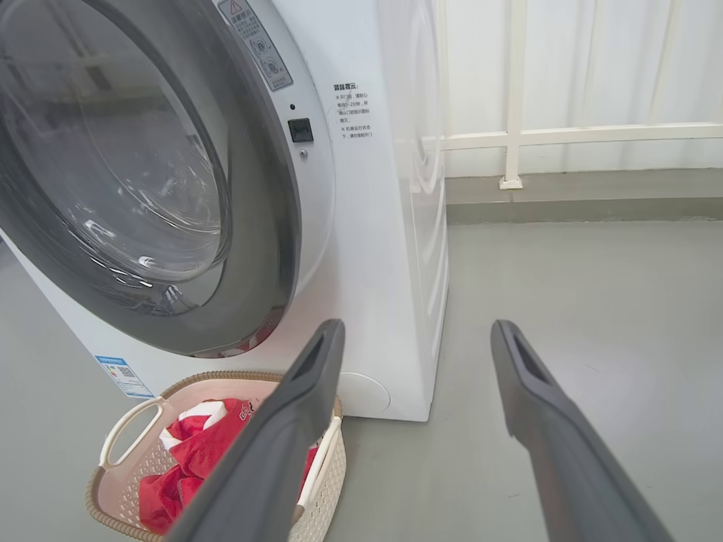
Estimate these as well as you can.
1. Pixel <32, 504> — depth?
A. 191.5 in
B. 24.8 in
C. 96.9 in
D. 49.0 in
B
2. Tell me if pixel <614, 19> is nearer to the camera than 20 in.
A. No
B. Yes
A
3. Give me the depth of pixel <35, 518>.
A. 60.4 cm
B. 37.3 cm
A
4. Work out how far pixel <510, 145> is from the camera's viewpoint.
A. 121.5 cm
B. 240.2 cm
A
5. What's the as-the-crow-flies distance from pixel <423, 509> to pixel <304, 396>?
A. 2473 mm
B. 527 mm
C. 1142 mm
B
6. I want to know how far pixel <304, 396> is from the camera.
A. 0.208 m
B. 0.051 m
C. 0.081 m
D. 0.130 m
C
